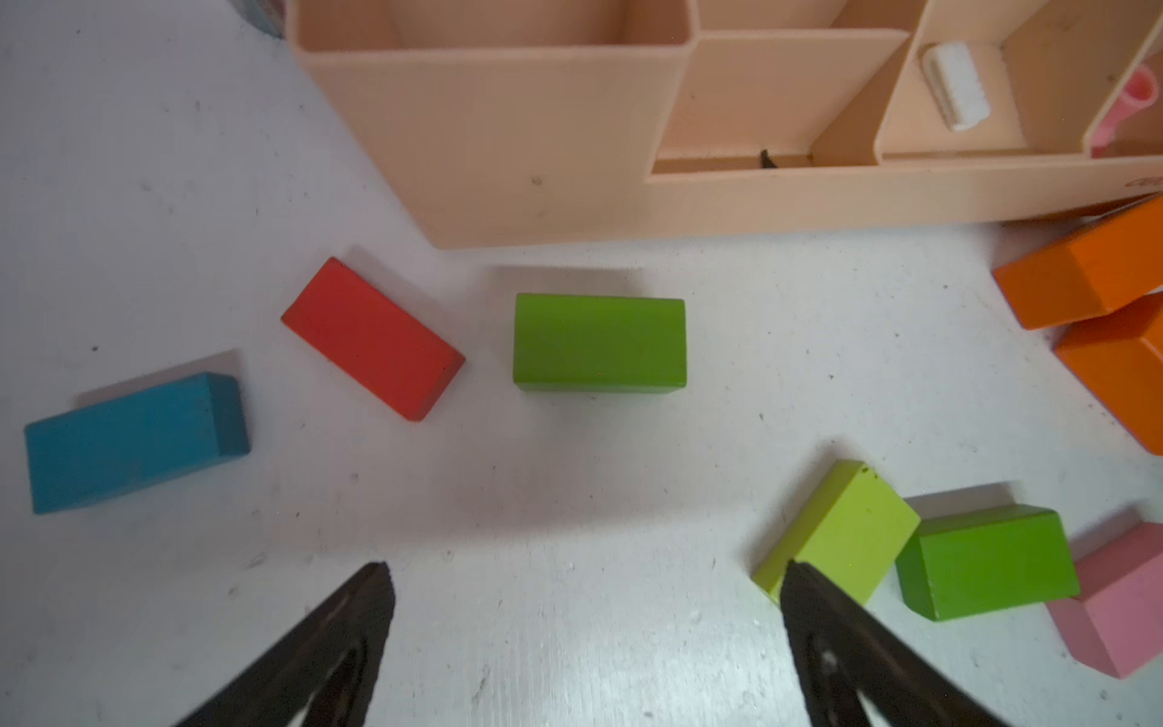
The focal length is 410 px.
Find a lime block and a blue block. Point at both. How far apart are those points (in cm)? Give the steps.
Lime block: pixel (842, 529), depth ≈ 15.0 cm
Blue block: pixel (132, 439), depth ≈ 13.9 cm
Difference in the image plane ≈ 25.2 cm
Depth difference = 15.0 - 13.9 = 1.1 cm
Straight-line distance = √(difference in the image plane² + depth difference²) = √(25.2² + 1.1²) = 25.2 cm
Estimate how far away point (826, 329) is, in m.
0.177
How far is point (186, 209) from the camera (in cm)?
16.7
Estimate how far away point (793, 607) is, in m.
0.091
